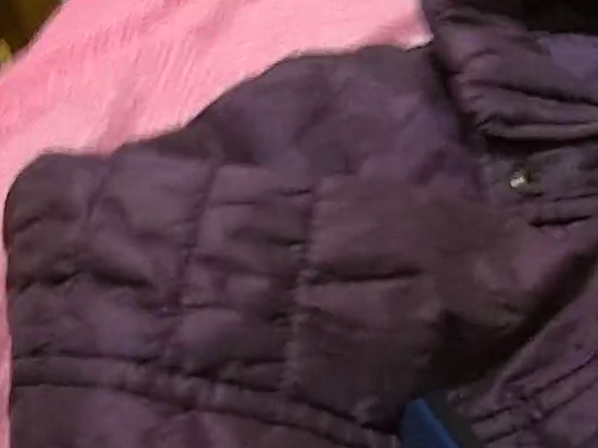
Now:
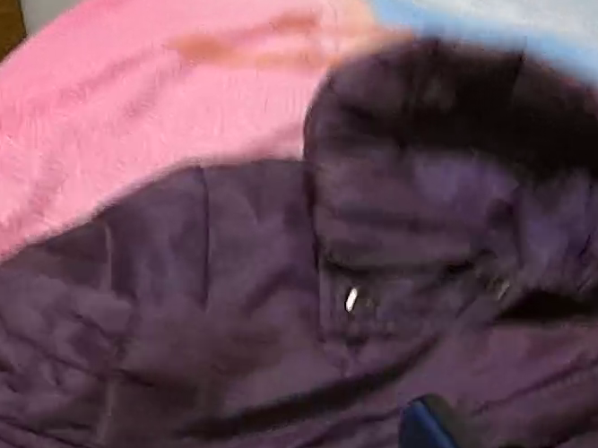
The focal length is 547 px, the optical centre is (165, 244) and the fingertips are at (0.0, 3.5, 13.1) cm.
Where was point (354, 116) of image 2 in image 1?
out of view
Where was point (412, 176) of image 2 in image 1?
[543, 48]
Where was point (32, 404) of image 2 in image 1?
[184, 333]
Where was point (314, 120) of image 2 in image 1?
out of view
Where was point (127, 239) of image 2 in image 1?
[239, 137]
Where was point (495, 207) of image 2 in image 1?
out of view
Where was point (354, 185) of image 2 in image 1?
[492, 53]
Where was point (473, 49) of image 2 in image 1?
out of view
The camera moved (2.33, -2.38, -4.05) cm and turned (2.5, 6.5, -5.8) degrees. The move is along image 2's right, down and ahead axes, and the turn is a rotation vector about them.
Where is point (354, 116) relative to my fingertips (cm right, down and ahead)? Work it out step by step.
In image 1: out of view, so can't triangulate
Depth: about 24.9 cm
Right of the camera: about 9.2 cm
Down from the camera: about -6.2 cm
Offset = (right, down, depth) - fingertips = (9.2, -6.2, 24.9) - (0.0, 3.5, 13.1) = (9.2, -9.7, 11.8) cm
If I closed now, would that point be between the fingertips? no
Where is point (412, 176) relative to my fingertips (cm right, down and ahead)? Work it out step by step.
In image 1: (543, 48)
Lens distortion: too large to triangulate
Depth: about 22.0 cm
Right of the camera: about 10.8 cm
Down from the camera: about -3.0 cm
Offset = (right, down, depth) - fingertips = (10.8, -3.0, 22.0) - (0.0, 3.5, 13.1) = (10.8, -6.5, 8.9) cm
If I closed now, would that point be between the fingertips? no
